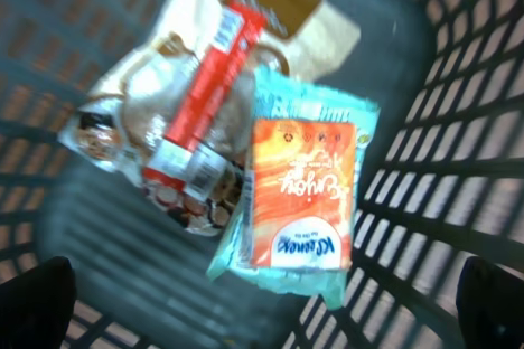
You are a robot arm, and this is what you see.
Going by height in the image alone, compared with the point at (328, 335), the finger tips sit higher.
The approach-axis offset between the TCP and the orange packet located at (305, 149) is 9.5 cm.
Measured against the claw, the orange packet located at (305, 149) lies right.
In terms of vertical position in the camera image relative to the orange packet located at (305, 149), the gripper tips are further down.
